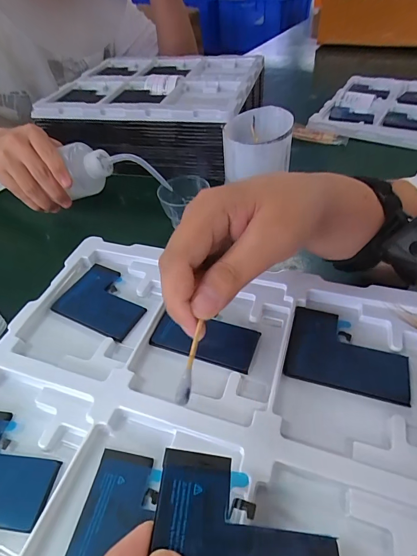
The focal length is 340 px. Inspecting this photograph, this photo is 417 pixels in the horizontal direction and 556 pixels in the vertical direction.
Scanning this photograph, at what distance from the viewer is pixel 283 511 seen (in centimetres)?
18.0

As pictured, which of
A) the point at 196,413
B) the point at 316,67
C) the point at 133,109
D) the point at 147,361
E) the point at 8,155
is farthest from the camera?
the point at 316,67

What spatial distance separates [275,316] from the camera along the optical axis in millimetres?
269

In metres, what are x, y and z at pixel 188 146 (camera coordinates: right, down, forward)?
(-0.029, -0.189, 0.490)

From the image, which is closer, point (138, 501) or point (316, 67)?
point (138, 501)

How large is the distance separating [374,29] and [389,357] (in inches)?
40.82

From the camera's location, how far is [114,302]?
0.948ft

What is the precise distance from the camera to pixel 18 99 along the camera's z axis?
0.608 metres

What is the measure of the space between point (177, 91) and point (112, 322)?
0.410 m

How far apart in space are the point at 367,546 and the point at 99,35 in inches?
39.44

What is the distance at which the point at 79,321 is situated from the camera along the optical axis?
27.7cm

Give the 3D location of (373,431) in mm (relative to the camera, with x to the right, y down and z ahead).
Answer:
(98, 91, 203)

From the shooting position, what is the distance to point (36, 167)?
39.4 cm

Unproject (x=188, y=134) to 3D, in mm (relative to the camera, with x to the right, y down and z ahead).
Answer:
(-27, -200, 476)

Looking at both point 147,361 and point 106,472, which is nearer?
point 106,472

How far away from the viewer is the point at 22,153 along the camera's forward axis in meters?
0.392

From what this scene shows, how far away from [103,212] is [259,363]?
1.172ft

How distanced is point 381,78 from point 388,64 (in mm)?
285

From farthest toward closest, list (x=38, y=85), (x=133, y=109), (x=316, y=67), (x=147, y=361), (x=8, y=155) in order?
(x=316, y=67) → (x=38, y=85) → (x=133, y=109) → (x=8, y=155) → (x=147, y=361)

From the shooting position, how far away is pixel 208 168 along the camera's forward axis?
1.660 feet

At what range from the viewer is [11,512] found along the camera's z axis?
187mm

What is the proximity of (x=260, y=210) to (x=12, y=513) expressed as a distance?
21.3cm

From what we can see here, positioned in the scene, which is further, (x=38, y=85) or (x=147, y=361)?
(x=38, y=85)
